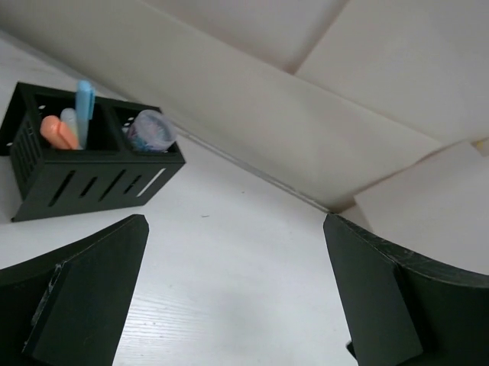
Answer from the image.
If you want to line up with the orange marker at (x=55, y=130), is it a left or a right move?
I'm going with left.
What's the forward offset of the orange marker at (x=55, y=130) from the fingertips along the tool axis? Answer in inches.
Close to 6 inches.
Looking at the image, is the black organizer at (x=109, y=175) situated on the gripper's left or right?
Left.
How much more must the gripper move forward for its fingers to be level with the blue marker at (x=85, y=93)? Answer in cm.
Something like 21 centimetres.
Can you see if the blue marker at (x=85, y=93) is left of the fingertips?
Yes
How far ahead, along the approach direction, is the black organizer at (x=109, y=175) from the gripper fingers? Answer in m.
0.16 metres.
